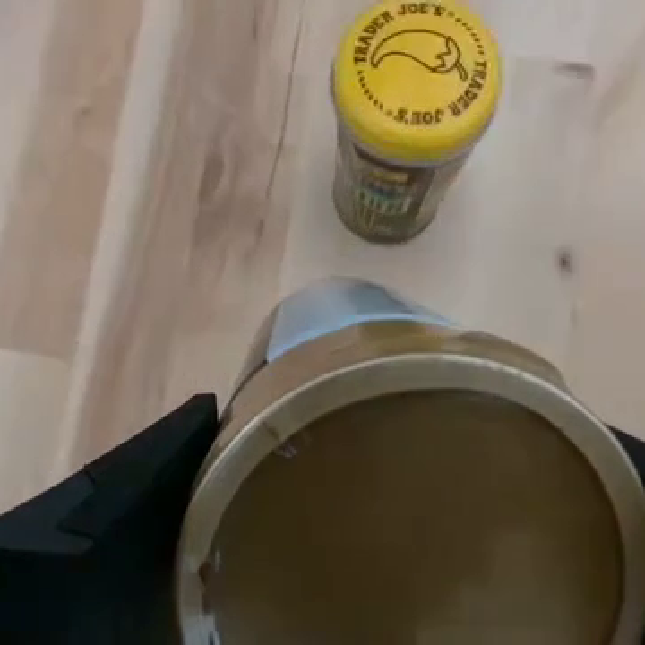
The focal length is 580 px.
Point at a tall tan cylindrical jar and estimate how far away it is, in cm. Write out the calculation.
Position in the image: (416, 484)
Edges: (205, 461), (629, 461)
Size in pixels = 629 − 205 = 424 px
Actual size ≈ 5.0 cm
Distance from the camera = focal length × actual size ÷ size in pixels = 580 × 5.0 ÷ 424 = 6.8 cm
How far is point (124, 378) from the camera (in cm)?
26.4
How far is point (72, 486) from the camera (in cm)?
6.9
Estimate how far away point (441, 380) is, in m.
0.065
